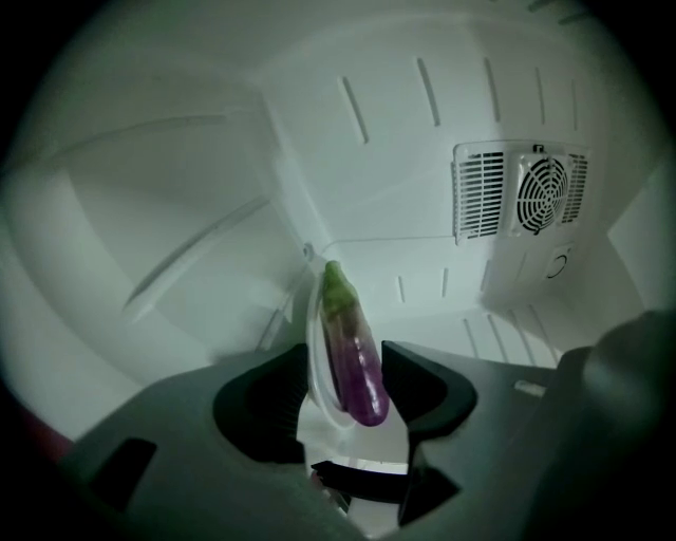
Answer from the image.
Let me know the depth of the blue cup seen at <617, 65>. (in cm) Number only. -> blue cup not visible
Depth to the spot at <364, 199>, please. (in cm) Number only. -> 14.0
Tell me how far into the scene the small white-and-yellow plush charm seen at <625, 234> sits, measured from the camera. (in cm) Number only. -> not in the image
Depth ordering question: the spot at <350, 176> in front of the spot at <410, 252> relative to the camera? Yes or no? -> yes
